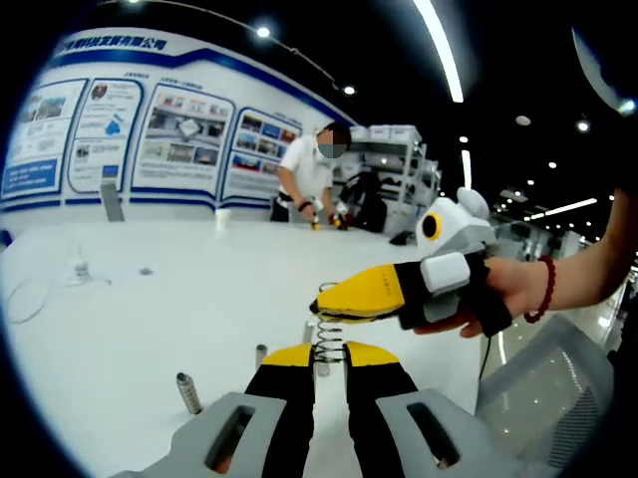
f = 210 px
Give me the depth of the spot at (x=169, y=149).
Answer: 1.5 m
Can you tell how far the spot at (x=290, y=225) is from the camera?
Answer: 1.4 m
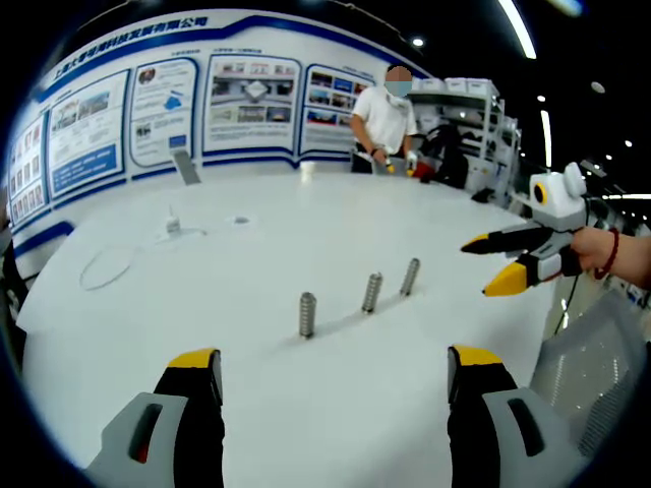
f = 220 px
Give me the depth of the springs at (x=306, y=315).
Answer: 0.2 m
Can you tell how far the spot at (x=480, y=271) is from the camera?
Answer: 0.4 m
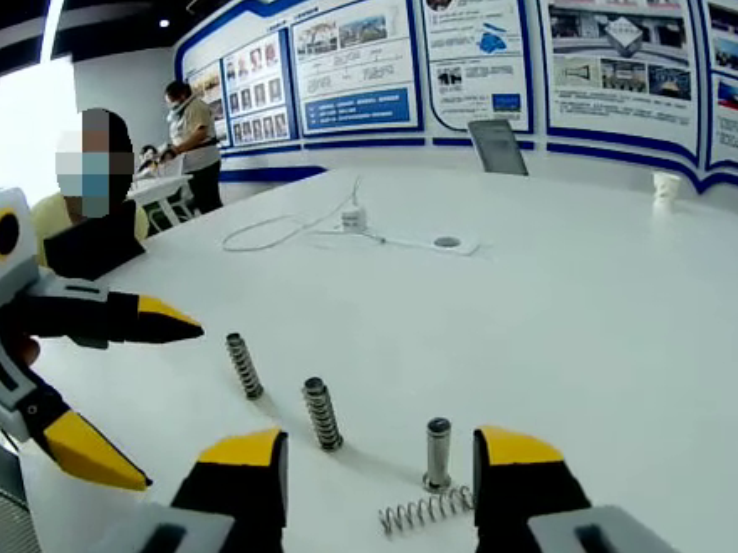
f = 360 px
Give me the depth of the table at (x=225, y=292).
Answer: 0.4 m
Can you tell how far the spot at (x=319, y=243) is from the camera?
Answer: 0.6 m
